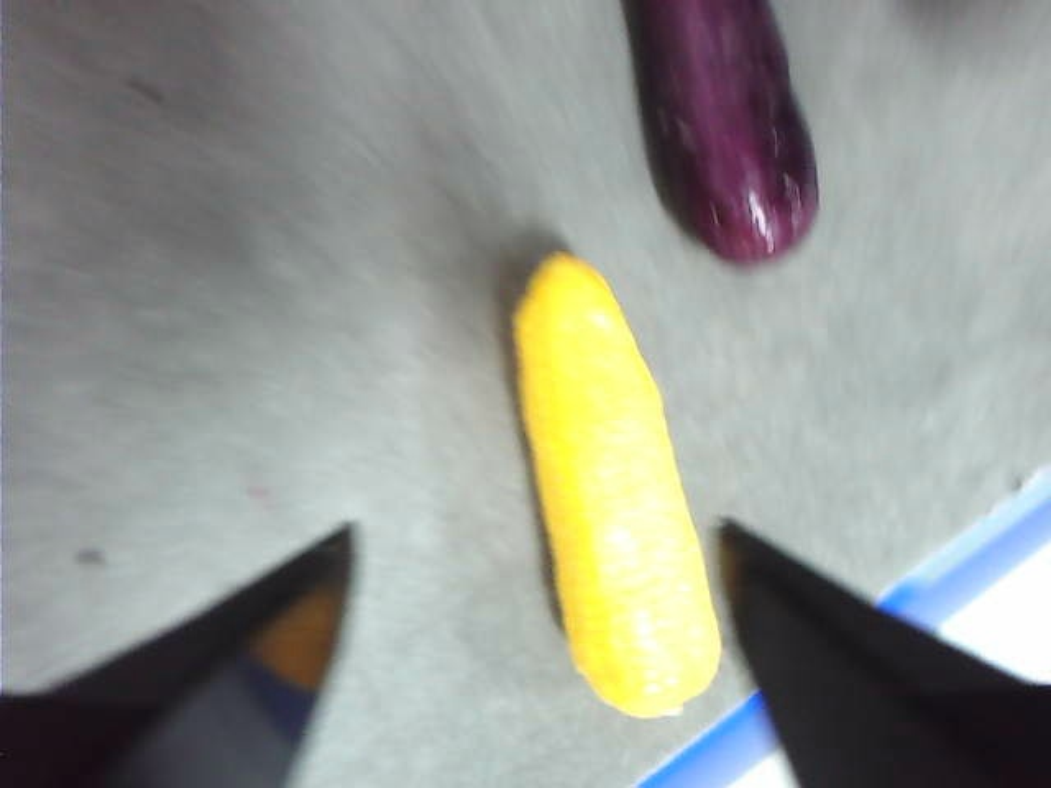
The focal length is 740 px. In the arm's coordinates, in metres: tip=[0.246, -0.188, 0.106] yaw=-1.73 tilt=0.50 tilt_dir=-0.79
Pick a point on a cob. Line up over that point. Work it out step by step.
Cob: pixel (611, 476)
Where the gripper would land: (440, 498)
Error right in the image ≈ 0.041 m
Error up in the image ≈ 0.007 m
Image right, in the arm's axes = (cos(yaw), sin(yaw)) = (cos(-1.73), sin(-1.73)) = (-0.159, -0.987)
Image up, in the arm's axes = (-sin(yaw), cos(yaw)) = (0.987, -0.159)
Move = error right × image right + error up × image up = 0.041 × (-0.159, -0.987) + 0.007 × (0.987, -0.159) = (0.000, -0.042) m
Goal = tip + move = (0.246, -0.188) + (0.000, -0.042) = (0.246, -0.230) m
Length of the move = √(0.000² + (-0.042)²) = 0.042 m
Lined up already (within 0.02 m)? 0.042 ≥ 0.02, so no
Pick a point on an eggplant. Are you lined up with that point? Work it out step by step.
Eggplant: pixel (721, 125)
Where the gripper would land: (440, 498)
Error right in the image ≈ 0.079 m
Error up in the image ≈ 0.110 m
Image right, in the arm's axes = (cos(yaw), sin(yaw)) = (cos(-1.73), sin(-1.73)) = (-0.159, -0.987)
Image up, in the arm's axes = (-sin(yaw), cos(yaw)) = (0.987, -0.159)
Move = error right × image right + error up × image up = 0.079 × (-0.159, -0.987) + 0.110 × (0.987, -0.159) = (0.096, -0.095) m
Goal = tip + move = (0.246, -0.188) + (0.096, -0.095) = (0.342, -0.283) m
Length of the move = √(0.096² + (-0.095)²) = 0.135 m
Lined up (within 0.02 m)? 0.135 ≥ 0.02, so no
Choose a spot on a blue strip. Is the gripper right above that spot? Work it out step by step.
Blue strip: pixel (987, 558)
Where the gripper would land: (440, 498)
Error right in the image ≈ 0.217 m
Error up in the image ≈ -0.033 m
Image right, in the arm's axes = (cos(yaw), sin(yaw)) = (cos(-1.73), sin(-1.73)) = (-0.159, -0.987)
Image up, in the arm's axes = (-sin(yaw), cos(yaw)) = (0.987, -0.159)
Move = error right × image right + error up × image up = 0.217 × (-0.159, -0.987) + (-0.033) × (0.987, -0.159) = (-0.067, -0.209) m
Goal = tip + move = (0.246, -0.188) + (-0.067, -0.209) = (0.179, -0.397) m
Length of the move = √((-0.067)² + (-0.209)²) = 0.219 m
Lined up (within 0.02 m)? 0.219 ≥ 0.02, so no
